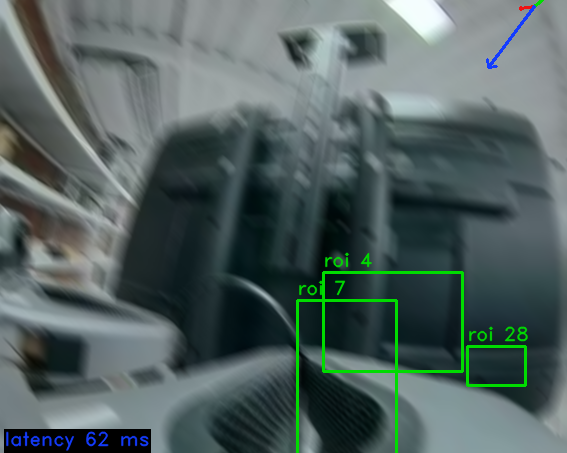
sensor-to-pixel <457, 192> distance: 24.2 cm.
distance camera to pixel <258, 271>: 35.6 cm.
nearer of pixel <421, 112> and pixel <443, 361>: Pixel <443, 361>.
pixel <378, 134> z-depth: 25.6 cm.
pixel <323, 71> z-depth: 37.6 cm.
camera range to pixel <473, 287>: 25.7 cm.
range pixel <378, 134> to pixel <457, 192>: 14.2 cm.
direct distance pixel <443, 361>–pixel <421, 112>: 51.1 cm.
